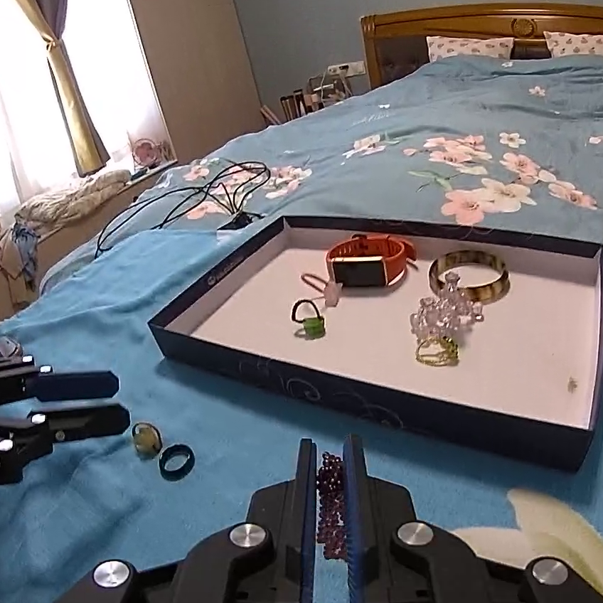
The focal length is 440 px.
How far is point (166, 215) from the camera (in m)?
0.91
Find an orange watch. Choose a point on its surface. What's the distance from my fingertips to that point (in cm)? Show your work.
Where the fingertips would meet: at (330, 465), depth: about 12.9 cm
Orange watch: at (368, 261), depth: about 32.4 cm
Ahead = object depth - fingertip depth = 32.4 - 12.9 = 19.5 cm
Right of the fingertips: about 3.1 cm
Down from the fingertips: about -9.9 cm
Total distance = sqrt(ahead^2 + right^2 + down^2) = sqrt(19.5^2 + 3.1^2 + (-9.9)^2) = 22.1 cm
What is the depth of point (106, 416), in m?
0.20
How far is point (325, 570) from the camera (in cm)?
17.4
